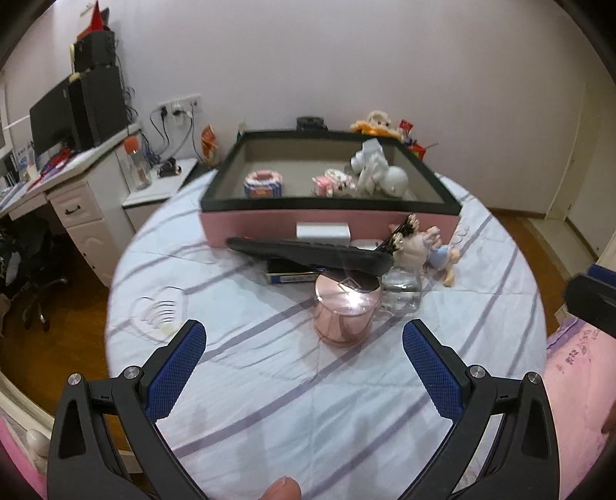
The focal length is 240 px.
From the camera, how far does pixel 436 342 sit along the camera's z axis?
83mm

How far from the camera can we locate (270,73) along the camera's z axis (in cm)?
88.0

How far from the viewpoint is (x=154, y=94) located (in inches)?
32.82

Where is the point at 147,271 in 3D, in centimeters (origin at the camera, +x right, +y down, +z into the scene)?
(-16.7, 2.0, 21.8)

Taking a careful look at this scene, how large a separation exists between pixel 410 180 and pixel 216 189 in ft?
0.944

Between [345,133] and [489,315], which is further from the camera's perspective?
[345,133]

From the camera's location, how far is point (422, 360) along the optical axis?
8.4 centimetres

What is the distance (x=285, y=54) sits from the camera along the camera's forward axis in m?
0.819

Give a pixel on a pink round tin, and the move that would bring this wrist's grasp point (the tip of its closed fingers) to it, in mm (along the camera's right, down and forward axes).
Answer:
(345,310), offset (27, 1, 15)

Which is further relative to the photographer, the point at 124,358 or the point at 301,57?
the point at 301,57

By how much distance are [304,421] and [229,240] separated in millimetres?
167

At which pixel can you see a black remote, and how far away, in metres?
(308, 254), 0.177 metres

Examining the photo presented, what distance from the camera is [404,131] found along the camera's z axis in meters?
1.076

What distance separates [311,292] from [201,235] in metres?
0.147

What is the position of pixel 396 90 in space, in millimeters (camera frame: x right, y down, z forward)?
(497, -857, 966)

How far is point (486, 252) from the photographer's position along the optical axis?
0.247 meters

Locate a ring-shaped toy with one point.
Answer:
(264, 183)

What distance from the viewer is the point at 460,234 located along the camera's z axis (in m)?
0.271

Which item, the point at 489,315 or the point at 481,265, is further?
the point at 481,265

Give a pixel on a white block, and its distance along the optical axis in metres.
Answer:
[322, 232], 0.217 metres

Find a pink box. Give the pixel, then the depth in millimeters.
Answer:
(270, 225), 232 millimeters

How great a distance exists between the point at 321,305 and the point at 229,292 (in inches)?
3.78
